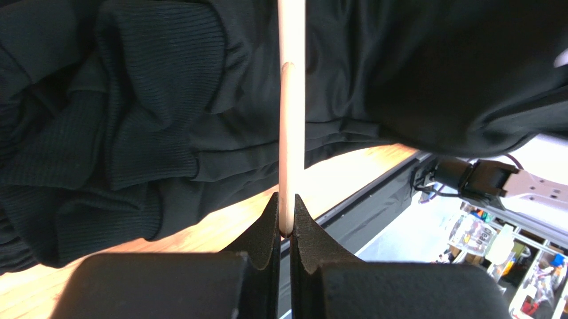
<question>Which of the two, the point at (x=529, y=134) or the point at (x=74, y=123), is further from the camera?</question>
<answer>point at (x=529, y=134)</answer>
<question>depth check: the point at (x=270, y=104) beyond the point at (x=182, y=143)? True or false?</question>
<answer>true</answer>
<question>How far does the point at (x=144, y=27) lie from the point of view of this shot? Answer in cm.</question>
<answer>13.2</answer>
